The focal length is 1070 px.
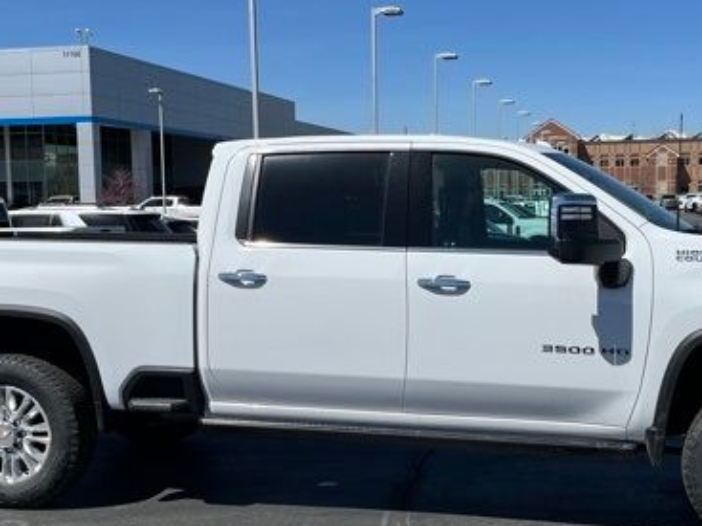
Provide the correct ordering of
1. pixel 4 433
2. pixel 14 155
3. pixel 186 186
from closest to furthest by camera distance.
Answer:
pixel 4 433 → pixel 14 155 → pixel 186 186

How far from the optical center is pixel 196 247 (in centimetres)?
586

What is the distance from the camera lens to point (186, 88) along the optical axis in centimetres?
7049

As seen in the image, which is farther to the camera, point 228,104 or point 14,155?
point 228,104

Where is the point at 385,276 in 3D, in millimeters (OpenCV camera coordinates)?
(177, 69, 5492)

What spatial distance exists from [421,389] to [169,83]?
63856 millimetres

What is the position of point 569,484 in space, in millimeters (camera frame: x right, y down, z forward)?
(1350, 1374, 6532)

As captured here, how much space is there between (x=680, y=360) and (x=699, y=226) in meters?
0.93

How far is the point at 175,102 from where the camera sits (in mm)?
68592

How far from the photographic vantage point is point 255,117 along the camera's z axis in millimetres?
22038

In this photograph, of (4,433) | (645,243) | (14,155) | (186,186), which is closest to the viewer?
(645,243)

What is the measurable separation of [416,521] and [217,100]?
71950 mm

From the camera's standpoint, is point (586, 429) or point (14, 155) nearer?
point (586, 429)

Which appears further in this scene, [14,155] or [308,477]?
[14,155]

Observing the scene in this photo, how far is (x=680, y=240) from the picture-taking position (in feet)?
16.9

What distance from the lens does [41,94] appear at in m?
57.7

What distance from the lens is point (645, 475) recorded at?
22.1ft

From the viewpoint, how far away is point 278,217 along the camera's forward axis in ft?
19.0

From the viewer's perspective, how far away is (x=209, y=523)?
5.93 meters

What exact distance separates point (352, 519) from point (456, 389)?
106 cm

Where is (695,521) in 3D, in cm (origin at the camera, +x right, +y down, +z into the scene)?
(190, 142, 577)

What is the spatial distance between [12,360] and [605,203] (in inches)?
134

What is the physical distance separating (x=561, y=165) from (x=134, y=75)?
195ft
